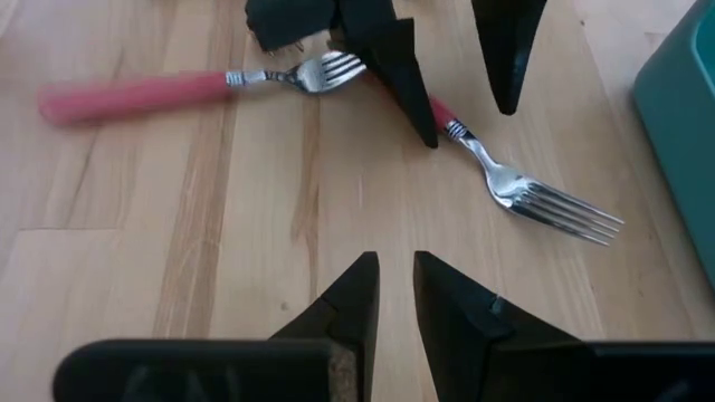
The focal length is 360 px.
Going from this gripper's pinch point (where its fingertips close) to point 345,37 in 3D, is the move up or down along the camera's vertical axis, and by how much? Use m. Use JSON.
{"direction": "up", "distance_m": 0.089}

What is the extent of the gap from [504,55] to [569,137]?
0.066 metres

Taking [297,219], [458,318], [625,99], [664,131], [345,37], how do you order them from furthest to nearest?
[625,99], [664,131], [297,219], [345,37], [458,318]

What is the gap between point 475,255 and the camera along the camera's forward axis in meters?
0.178

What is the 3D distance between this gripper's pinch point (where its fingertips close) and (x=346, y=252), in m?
0.067

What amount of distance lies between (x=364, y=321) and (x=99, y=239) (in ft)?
0.526

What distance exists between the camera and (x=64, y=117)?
7.49 inches

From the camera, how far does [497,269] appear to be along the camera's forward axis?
0.176 metres

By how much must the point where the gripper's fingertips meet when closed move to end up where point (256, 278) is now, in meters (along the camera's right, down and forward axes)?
(-0.058, 0.017, 0.057)

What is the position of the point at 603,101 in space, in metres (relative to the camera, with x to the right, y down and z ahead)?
(0.152, -0.063, 0.224)

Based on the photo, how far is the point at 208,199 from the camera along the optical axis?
0.591 ft

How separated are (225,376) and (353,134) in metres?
0.175

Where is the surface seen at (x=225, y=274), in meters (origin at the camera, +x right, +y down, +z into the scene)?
(-0.062, 0.034, 0.166)

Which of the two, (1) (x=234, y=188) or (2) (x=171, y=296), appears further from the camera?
(1) (x=234, y=188)

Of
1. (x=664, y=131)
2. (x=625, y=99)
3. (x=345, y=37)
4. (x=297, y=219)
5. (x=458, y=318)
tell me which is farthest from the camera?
(x=625, y=99)

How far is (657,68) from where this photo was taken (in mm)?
202

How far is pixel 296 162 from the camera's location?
0.192 metres

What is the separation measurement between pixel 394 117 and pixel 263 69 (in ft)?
0.274

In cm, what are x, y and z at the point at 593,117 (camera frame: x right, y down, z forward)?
(14.2, -5.1, 21.8)

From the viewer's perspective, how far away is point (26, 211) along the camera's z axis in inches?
6.71

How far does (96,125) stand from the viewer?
0.191 meters

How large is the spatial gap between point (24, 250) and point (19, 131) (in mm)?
68

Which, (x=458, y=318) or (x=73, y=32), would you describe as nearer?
(x=458, y=318)

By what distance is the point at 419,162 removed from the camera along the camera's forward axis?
0.648 ft

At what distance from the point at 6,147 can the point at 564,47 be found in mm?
331

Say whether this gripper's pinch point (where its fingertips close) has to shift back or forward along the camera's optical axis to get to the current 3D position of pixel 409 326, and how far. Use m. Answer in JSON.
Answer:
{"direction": "forward", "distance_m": 0.053}

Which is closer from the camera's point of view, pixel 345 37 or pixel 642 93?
pixel 345 37
